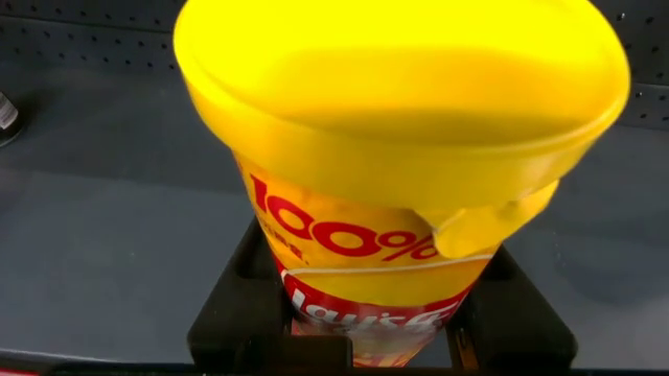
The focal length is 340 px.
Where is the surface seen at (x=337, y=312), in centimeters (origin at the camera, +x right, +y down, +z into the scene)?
(0.1, 2.7, 7.4)

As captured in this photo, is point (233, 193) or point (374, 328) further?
point (233, 193)

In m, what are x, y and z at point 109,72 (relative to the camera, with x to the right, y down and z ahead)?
(-0.256, -0.133, 0.387)

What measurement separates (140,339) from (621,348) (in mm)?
309

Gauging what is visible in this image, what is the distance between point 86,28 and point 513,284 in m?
0.456

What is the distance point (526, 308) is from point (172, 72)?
41.6cm

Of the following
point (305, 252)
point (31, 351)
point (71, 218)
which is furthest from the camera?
point (71, 218)

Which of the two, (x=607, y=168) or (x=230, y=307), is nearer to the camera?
(x=230, y=307)

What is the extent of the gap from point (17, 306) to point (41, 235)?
0.054 metres

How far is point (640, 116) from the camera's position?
14.73 inches

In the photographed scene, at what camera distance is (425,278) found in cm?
6.4

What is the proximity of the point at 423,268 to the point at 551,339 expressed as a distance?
0.111ft

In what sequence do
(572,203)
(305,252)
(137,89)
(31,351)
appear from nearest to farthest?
(305,252), (31,351), (572,203), (137,89)

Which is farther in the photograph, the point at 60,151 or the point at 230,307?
the point at 60,151

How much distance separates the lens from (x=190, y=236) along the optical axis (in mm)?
256

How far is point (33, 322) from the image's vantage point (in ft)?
0.676

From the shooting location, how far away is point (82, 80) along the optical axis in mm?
372

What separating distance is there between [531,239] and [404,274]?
0.266 m

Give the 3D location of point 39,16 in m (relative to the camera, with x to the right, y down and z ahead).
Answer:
(-0.305, -0.180, 0.353)

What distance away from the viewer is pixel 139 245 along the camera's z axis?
9.72 inches

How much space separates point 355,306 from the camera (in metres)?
0.071

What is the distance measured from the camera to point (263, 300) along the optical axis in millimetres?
77

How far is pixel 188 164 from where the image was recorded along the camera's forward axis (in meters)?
0.304
